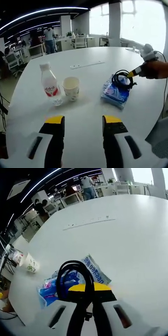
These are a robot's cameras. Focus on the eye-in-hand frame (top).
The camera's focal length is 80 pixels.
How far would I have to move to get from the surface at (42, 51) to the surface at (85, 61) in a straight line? Somewhere around 1.710 m.
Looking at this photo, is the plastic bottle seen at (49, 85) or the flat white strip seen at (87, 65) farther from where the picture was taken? The flat white strip is deeper.
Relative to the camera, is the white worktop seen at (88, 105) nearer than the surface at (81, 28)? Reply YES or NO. YES.
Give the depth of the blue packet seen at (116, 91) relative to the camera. Its depth is about 0.292 m.
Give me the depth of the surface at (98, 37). 3.540 m, roughly.
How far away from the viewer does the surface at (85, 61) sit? The surface at (85, 61) sits about 0.616 m away.
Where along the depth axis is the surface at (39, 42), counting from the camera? 1.498 m.
